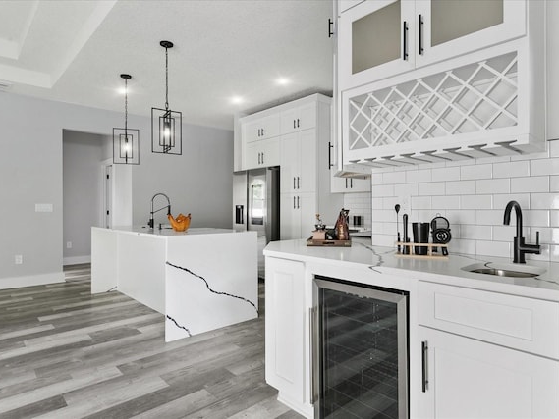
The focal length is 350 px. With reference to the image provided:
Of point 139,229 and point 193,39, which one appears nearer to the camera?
point 193,39

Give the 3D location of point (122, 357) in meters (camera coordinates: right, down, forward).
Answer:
(-1.16, 1.09, 2.62)

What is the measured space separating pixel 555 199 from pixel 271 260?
139 centimetres

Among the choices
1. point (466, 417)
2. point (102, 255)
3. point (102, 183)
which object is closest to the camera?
point (466, 417)

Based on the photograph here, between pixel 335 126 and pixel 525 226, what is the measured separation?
109 cm

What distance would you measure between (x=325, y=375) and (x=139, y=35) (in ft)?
10.4

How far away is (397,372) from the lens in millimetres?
1437

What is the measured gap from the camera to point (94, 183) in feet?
24.6

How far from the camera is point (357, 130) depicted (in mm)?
1987

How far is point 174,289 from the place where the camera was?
3009mm

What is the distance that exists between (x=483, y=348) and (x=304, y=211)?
3749 millimetres

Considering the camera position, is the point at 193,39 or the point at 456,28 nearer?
the point at 456,28

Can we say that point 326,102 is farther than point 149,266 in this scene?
Yes

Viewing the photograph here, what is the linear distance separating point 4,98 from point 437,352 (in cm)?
605

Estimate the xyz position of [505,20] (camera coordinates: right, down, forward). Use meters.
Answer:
(0.90, -0.76, 1.39)

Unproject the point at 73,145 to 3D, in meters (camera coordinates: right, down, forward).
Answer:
(-4.16, -1.29, 7.20)

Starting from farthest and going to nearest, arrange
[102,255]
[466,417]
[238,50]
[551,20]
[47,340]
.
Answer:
[102,255], [238,50], [47,340], [551,20], [466,417]

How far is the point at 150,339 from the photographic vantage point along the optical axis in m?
3.00

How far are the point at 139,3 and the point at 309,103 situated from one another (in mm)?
2521

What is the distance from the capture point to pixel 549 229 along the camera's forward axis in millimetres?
1555

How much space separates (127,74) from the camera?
4.15 metres

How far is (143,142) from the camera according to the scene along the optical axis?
610 cm

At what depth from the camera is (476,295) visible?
118 centimetres
